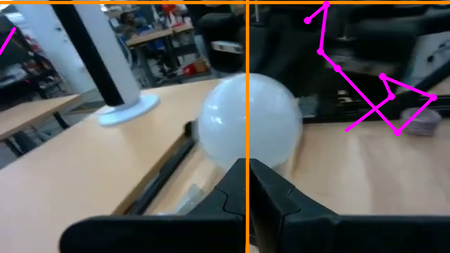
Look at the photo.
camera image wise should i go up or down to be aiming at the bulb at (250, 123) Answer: up
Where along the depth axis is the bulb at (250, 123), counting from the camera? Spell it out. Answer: five inches
